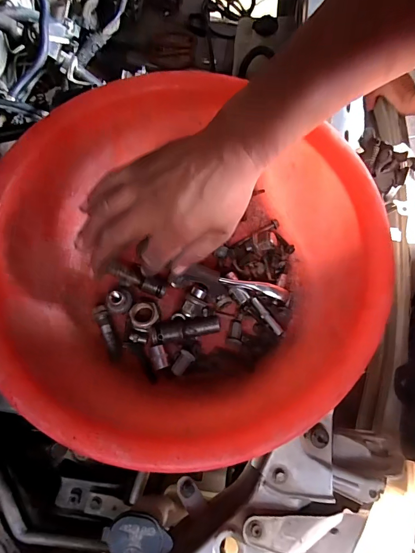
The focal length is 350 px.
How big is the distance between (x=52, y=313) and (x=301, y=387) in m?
0.259

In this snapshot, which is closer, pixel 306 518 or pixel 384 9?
pixel 384 9

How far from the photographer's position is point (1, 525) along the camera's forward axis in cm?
43.8

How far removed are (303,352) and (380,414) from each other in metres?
0.347

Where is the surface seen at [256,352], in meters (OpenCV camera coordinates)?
(0.054, 0.085, 0.382)

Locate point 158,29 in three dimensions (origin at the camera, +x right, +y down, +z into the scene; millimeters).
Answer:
(-107, -541, 787)

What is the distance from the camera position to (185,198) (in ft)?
0.961

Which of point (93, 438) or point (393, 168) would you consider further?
point (393, 168)

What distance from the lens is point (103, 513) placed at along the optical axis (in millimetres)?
440

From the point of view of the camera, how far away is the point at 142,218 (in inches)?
11.77

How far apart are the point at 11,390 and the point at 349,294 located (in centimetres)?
29.7

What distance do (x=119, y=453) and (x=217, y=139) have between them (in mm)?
260

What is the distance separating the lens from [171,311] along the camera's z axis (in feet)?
1.344

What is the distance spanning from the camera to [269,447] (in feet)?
0.830

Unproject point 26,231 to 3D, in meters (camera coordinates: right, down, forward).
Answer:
(-0.183, -0.045, 0.357)

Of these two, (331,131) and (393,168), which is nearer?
(331,131)

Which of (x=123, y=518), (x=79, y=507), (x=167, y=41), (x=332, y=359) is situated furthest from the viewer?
(x=167, y=41)

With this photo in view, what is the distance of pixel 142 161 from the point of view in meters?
0.319

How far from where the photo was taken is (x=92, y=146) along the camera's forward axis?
38.0 centimetres

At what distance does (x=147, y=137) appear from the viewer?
1.297ft

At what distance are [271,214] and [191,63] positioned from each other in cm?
52.6

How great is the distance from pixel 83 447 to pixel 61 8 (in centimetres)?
80.2

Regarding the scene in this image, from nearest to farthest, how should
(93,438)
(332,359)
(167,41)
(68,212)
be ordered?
(93,438), (332,359), (68,212), (167,41)
